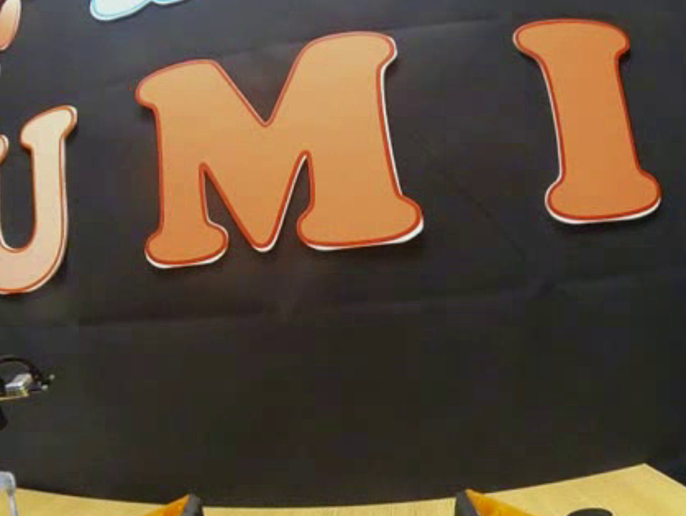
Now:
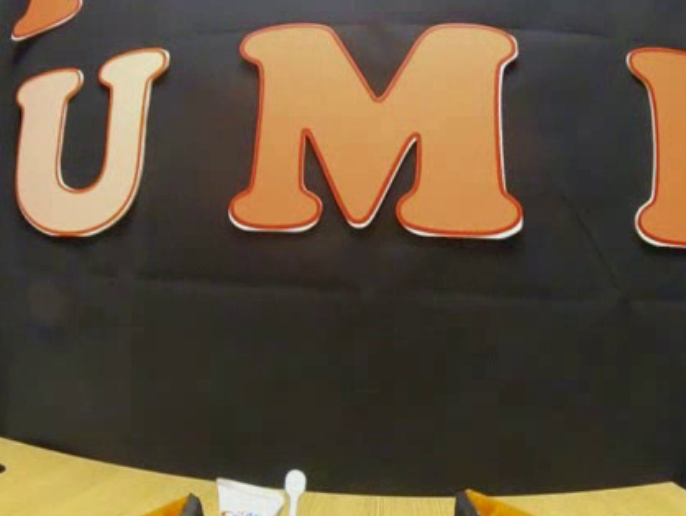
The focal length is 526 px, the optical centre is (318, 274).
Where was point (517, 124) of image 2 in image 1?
[406, 124]
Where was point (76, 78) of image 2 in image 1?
[2, 143]
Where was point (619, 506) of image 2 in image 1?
[583, 495]
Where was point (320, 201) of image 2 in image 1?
[225, 230]
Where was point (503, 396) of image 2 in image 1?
[439, 397]
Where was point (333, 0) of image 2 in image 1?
[219, 32]
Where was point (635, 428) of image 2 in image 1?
[589, 412]
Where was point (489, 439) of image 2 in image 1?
[440, 440]
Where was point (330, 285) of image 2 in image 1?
[251, 309]
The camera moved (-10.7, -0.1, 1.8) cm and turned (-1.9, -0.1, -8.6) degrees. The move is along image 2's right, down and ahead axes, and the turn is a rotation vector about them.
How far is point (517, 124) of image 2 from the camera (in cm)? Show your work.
Match in image 1: (406, 124)
Lens distortion: too large to triangulate
Estimated depth ≈ 61.2 cm
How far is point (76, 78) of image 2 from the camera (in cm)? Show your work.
Match in image 1: (2, 143)
Lens distortion: too large to triangulate
Estimated depth ≈ 76.9 cm
